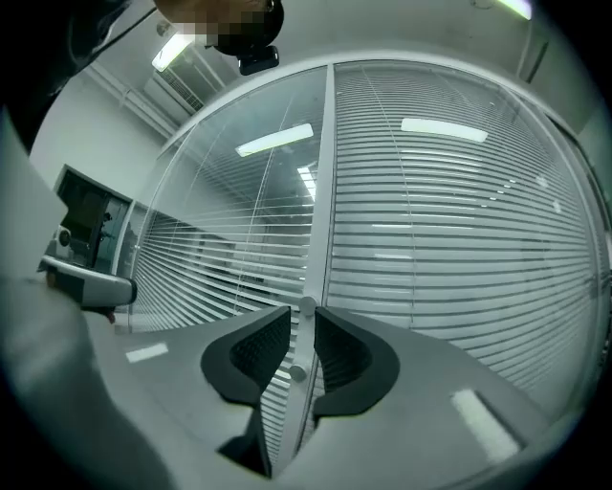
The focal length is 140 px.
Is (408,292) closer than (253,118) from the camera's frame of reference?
Yes

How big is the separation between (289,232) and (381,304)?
0.218 m

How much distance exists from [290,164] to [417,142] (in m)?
0.322

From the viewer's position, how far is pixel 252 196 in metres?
0.362

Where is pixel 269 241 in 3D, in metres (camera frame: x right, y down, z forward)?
(-0.082, -0.001, 0.310)

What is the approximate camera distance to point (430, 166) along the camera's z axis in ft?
0.745

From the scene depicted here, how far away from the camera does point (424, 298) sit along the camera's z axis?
182 millimetres

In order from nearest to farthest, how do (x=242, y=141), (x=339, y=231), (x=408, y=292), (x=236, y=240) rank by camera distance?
(x=408, y=292)
(x=339, y=231)
(x=236, y=240)
(x=242, y=141)

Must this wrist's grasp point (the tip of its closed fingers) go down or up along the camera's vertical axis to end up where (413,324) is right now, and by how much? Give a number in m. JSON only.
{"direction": "down", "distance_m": 0.075}

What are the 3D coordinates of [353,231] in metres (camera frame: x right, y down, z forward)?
(0.084, -0.020, 0.252)

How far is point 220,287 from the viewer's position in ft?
1.040

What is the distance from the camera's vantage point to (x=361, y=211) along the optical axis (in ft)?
0.837

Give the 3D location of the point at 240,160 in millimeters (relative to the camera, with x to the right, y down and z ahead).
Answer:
(-227, -281, 432)

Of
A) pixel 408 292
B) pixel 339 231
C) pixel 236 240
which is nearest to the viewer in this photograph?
pixel 408 292

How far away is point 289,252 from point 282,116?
51.9 centimetres

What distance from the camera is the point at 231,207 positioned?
14.93 inches

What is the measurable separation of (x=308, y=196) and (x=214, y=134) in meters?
0.770

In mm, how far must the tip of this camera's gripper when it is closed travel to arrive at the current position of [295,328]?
151

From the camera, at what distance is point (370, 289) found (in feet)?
0.707

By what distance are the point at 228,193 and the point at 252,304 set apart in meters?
0.332

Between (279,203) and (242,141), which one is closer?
(279,203)

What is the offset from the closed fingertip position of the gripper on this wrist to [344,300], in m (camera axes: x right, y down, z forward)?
(0.069, 0.043, 0.116)

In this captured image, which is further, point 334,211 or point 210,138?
point 210,138

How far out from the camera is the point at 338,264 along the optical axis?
243mm

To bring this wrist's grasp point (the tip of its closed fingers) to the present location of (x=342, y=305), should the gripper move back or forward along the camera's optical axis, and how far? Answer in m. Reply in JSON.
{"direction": "forward", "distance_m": 0.115}

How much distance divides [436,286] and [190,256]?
61.1 cm

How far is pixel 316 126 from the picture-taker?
1.192 ft
